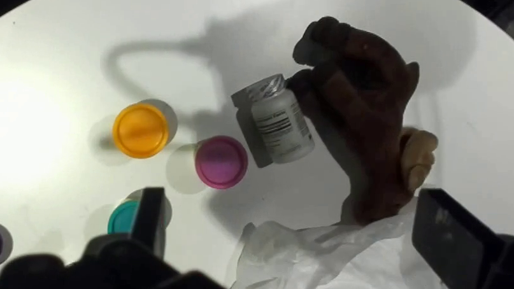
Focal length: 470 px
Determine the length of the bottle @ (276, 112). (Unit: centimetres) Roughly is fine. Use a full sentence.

At its longest, the bottle @ (276, 112) measures roughly 9 cm.

